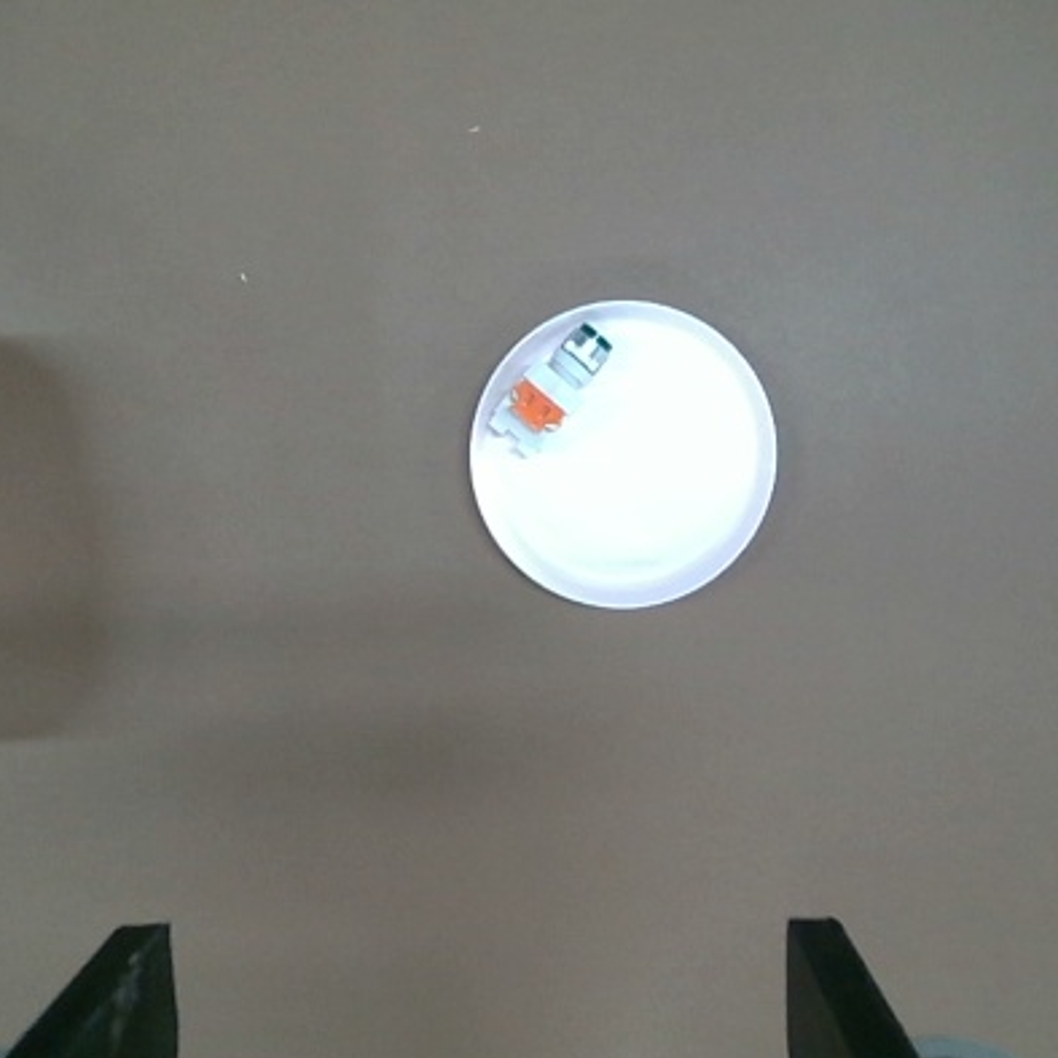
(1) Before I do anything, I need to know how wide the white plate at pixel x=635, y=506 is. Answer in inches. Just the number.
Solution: 7.2
